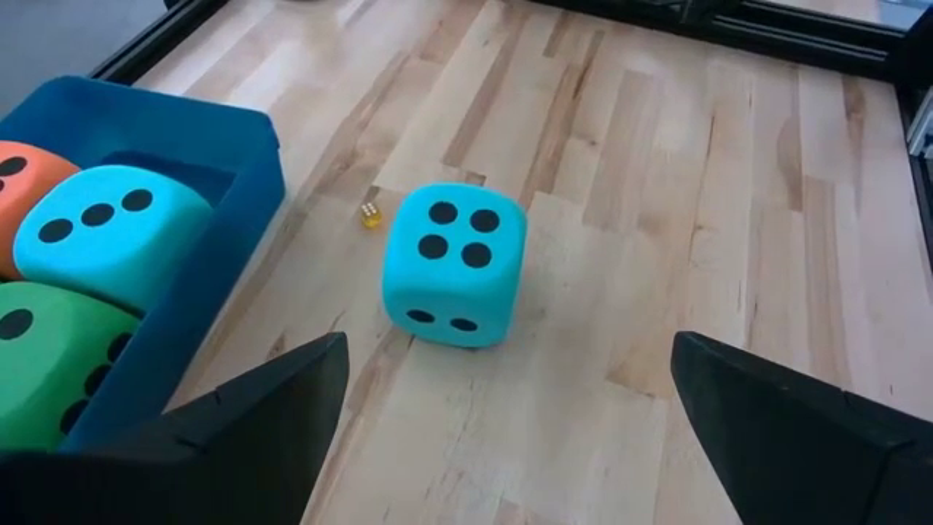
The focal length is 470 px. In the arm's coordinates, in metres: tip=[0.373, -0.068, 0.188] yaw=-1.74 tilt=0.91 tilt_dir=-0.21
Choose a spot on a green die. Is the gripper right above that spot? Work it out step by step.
Green die: pixel (66, 333)
Where the gripper would land: (473, 478)
Gap right in the picture ≈ -0.210 m
Gap up in the picture ≈ 0.057 m
Picture right, in the arm's axes = (cos(yaw), sin(yaw)) = (cos(-1.74), sin(-1.74)) = (-0.168, -0.986)
Picture up, in the arm's axes = (-sin(yaw), cos(yaw)) = (0.986, -0.168)
Move = gap right × picture right + gap up × picture up = -0.210 × (-0.168, -0.986) + 0.057 × (0.986, -0.168) = (0.091, 0.197) m
Goal = tip + move = (0.373, -0.068) + (0.091, 0.197) = (0.464, 0.129) m
Distance to move = √(0.091² + 0.197²) = 0.217 m
Lined up (within 0.02 m)? 0.217 ≥ 0.02, so no
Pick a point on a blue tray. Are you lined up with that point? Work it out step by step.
Blue tray: pixel (102, 123)
Where the gripper would land: (473, 478)
Gap right in the picture ≈ -0.305 m
Gap up in the picture ≈ 0.263 m
Picture right, in the arm's axes = (cos(yaw), sin(yaw)) = (cos(-1.74), sin(-1.74)) = (-0.168, -0.986)
Picture up, in the arm's axes = (-sin(yaw), cos(yaw)) = (0.986, -0.168)
Move = gap right × picture right + gap up × picture up = -0.305 × (-0.168, -0.986) + 0.263 × (0.986, -0.168) = (0.311, 0.257) m
Goal = tip + move = (0.373, -0.068) + (0.311, 0.257) = (0.684, 0.189) m
Distance to move = √(0.311² + 0.257²) = 0.403 m
Lined up (within 0.02 m)? 0.403 ≥ 0.02, so no
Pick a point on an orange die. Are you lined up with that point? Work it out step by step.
Orange die: pixel (34, 168)
Where the gripper would land: (473, 478)
Gap right in the picture ≈ -0.275 m
Gap up in the picture ≈ 0.165 m
Picture right, in the arm's axes = (cos(yaw), sin(yaw)) = (cos(-1.74), sin(-1.74)) = (-0.168, -0.986)
Picture up, in the arm's axes = (-sin(yaw), cos(yaw)) = (0.986, -0.168)
Move = gap right × picture right + gap up × picture up = -0.275 × (-0.168, -0.986) + 0.165 × (0.986, -0.168) = (0.209, 0.243) m
Goal = tip + move = (0.373, -0.068) + (0.209, 0.243) = (0.582, 0.175) m
Distance to move = √(0.209² + 0.243²) = 0.321 m
Lined up (within 0.02 m)? 0.321 ≥ 0.02, so no
